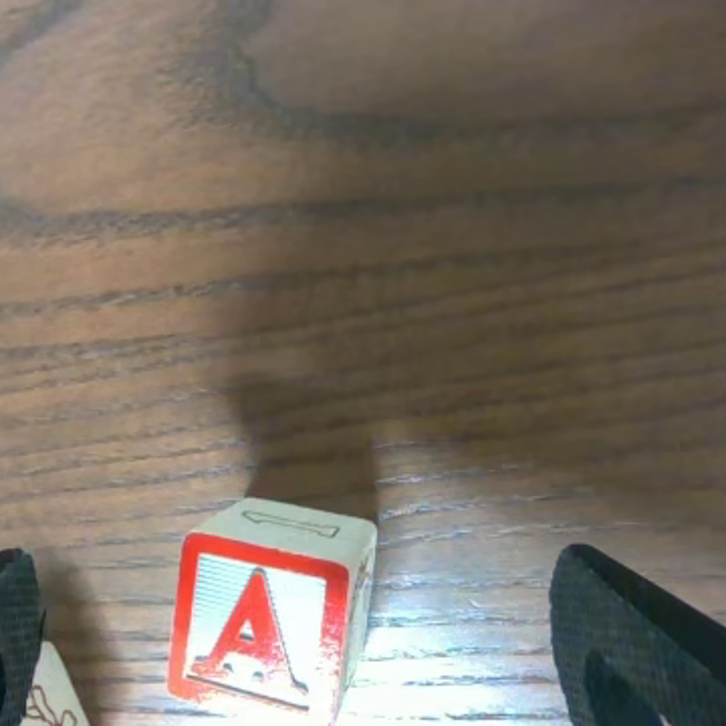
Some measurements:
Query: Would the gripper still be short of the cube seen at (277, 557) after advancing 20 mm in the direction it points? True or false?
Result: false
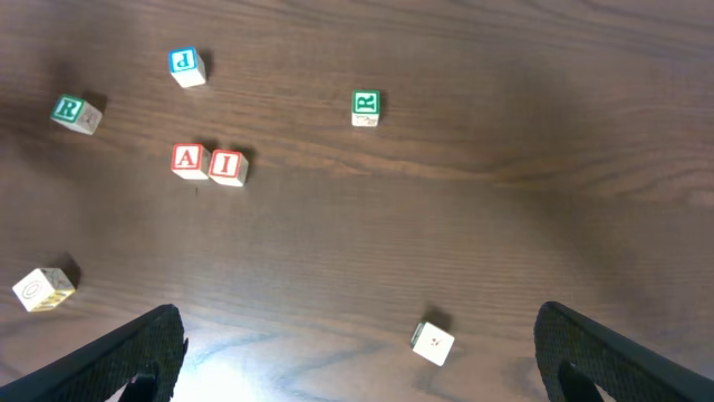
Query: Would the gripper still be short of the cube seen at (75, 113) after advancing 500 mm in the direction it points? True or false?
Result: false
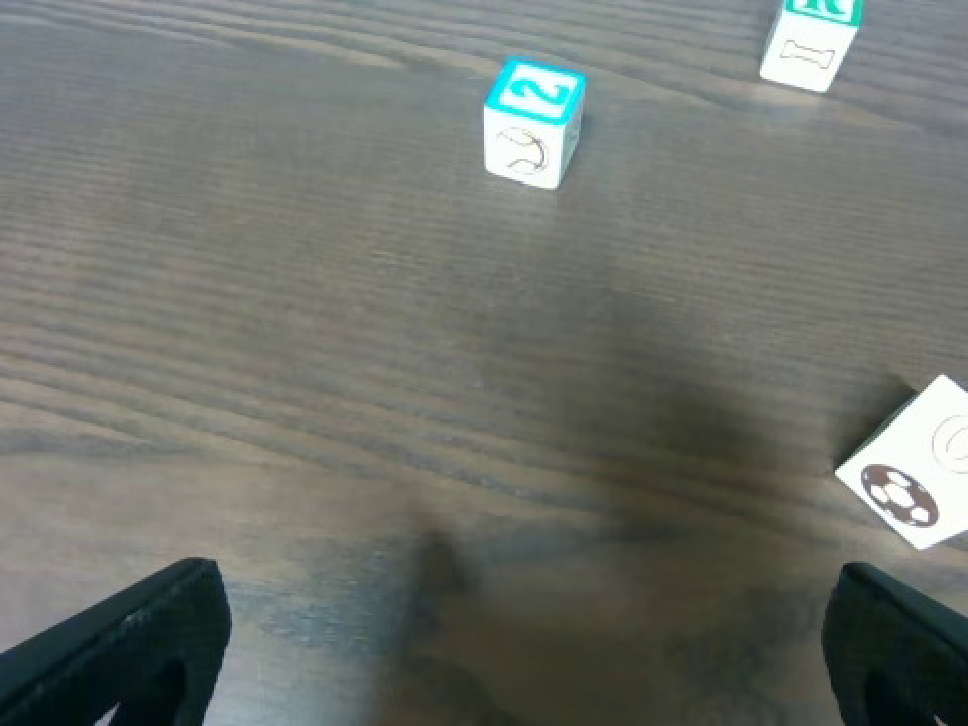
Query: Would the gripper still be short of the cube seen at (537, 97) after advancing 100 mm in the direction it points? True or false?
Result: true
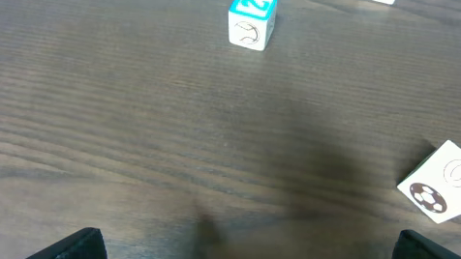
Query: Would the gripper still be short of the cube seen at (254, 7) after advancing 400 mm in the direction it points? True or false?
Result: false
